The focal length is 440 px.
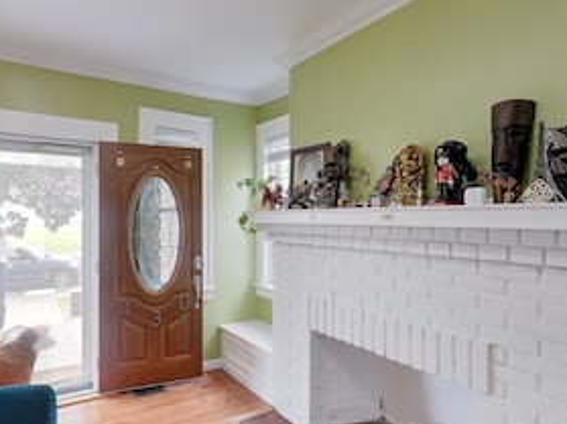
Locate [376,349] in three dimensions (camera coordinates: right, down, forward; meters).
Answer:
(0.45, 0.71, 2.29)

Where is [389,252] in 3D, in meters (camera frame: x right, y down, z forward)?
(0.50, 0.21, 2.25)

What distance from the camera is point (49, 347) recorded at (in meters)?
3.21

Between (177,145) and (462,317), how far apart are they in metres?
2.70

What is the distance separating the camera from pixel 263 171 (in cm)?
414

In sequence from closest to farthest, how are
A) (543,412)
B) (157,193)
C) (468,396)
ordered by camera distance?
(543,412)
(468,396)
(157,193)

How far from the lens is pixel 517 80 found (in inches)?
74.5

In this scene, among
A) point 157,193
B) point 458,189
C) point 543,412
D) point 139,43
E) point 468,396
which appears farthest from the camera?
point 157,193

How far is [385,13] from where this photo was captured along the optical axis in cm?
244

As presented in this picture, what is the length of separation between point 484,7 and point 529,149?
0.65 metres

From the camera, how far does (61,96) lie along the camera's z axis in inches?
123

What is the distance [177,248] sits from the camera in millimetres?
3662

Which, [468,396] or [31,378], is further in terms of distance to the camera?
[31,378]

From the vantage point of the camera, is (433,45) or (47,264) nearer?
(433,45)

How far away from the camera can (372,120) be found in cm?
254

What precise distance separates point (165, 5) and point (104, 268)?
196 cm

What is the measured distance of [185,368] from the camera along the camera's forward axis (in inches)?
141

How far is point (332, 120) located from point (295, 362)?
157 centimetres

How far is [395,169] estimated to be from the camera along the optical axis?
2.28 meters

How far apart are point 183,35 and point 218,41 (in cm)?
24

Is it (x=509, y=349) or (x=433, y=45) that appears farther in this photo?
(x=433, y=45)

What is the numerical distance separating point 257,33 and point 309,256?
58.4 inches

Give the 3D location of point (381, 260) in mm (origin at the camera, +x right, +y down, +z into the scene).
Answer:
(469, 252, 2293)
